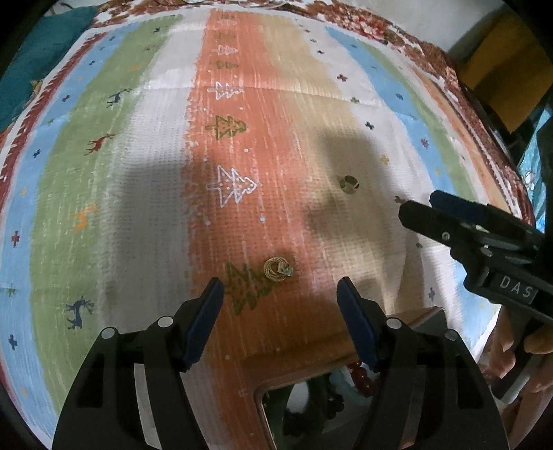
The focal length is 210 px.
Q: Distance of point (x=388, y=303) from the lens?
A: around 0.18 metres
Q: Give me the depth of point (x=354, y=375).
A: around 0.13 metres
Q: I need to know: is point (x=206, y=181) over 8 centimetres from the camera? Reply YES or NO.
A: YES
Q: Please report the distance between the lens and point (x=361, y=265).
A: around 0.18 metres
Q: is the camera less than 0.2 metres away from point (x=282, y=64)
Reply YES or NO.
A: NO
